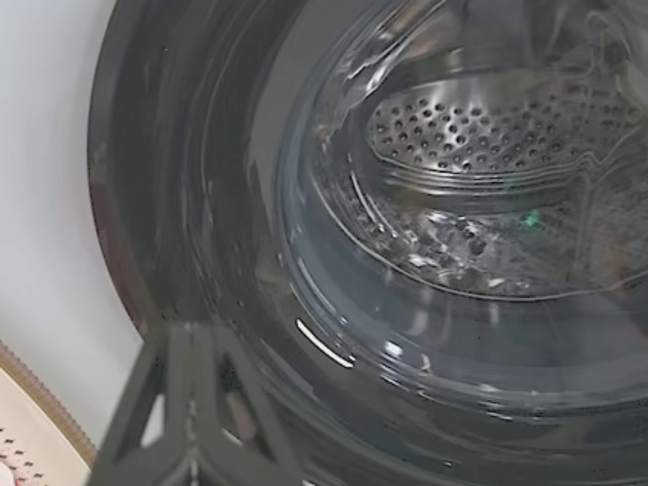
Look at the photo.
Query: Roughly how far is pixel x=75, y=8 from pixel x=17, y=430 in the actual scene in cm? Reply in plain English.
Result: The distance of pixel x=75, y=8 from pixel x=17, y=430 is about 28.2 centimeters.
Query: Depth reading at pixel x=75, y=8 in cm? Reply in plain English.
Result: The distance between the lens and pixel x=75, y=8 is 37.3 centimeters.
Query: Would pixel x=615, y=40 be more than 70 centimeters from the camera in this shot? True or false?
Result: False.
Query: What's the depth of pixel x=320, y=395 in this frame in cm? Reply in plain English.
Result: Pixel x=320, y=395 appears at a camera distance of 49.5 centimeters.
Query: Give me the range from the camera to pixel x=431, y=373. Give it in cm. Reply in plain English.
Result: In camera coordinates, pixel x=431, y=373 has a depth of 50.7 centimeters.
